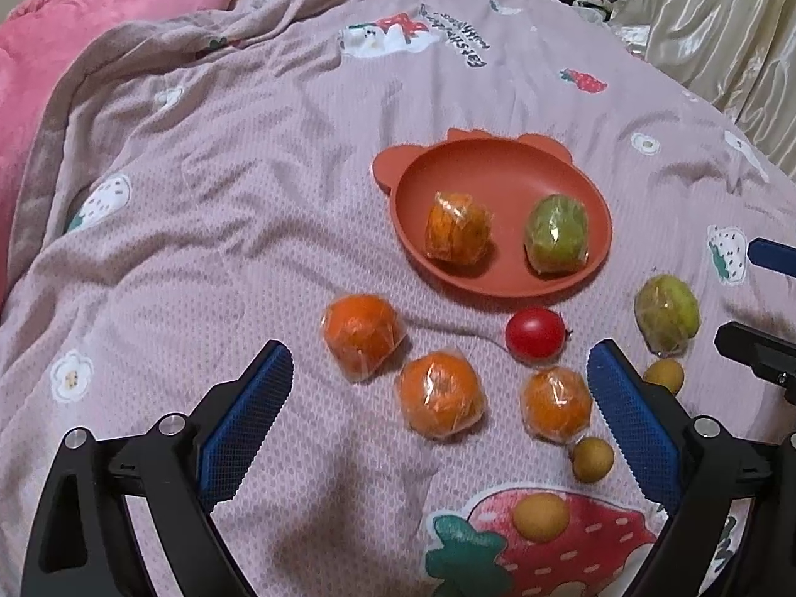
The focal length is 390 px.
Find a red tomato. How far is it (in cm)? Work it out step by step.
Position in the image: (534, 334)
Opposite edges: (536, 307), (536, 361)
Size in pixels = 361 - 307 = 54 px
Real size ≈ 2.9 cm
Distance = focal length × real size / size in pixels = 390 × 2.9 / 54 = 20.9 cm
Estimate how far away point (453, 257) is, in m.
0.224
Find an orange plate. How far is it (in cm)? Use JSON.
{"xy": [506, 175], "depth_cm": 29.0}
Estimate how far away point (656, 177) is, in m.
0.312
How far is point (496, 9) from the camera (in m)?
0.590
